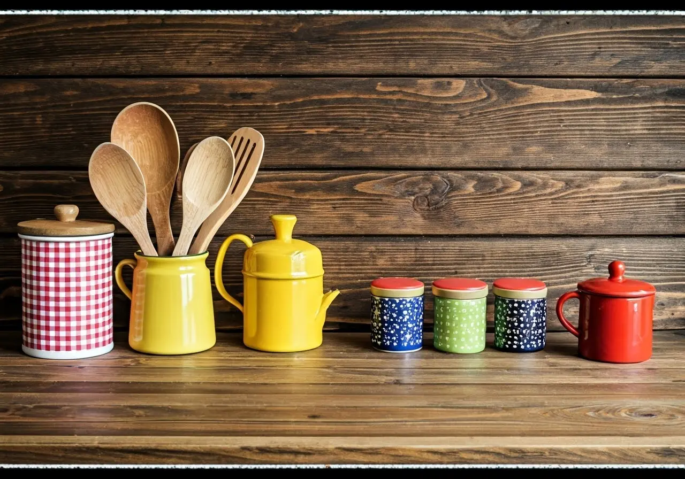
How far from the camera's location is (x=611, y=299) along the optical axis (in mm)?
944

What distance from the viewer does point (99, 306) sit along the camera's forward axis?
967 millimetres

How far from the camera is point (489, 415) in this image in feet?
2.46

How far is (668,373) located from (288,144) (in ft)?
2.23

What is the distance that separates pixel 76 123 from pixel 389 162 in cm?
53

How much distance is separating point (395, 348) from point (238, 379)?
257 mm

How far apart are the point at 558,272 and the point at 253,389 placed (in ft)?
1.94

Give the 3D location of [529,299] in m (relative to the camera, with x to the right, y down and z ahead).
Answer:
(0.28, 0.09, 0.98)

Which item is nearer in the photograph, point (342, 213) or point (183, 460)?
point (183, 460)

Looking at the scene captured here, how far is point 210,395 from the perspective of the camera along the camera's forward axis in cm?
81

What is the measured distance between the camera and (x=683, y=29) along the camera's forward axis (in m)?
1.10

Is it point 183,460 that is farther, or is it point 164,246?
point 164,246

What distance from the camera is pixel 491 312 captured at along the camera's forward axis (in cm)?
113

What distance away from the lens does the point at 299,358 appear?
0.97 meters

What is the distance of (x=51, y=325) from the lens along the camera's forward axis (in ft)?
3.10

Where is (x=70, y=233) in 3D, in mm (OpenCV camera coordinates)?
(-388, -9, 929)

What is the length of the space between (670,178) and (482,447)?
2.28 feet

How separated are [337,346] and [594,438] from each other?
1.47 ft

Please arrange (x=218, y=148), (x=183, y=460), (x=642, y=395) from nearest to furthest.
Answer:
1. (x=183, y=460)
2. (x=642, y=395)
3. (x=218, y=148)

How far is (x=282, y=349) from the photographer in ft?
3.25

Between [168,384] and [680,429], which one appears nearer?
[680,429]

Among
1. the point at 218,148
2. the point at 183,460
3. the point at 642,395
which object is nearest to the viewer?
the point at 183,460

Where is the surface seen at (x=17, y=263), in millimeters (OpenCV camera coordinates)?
(-556, 41, 1112)
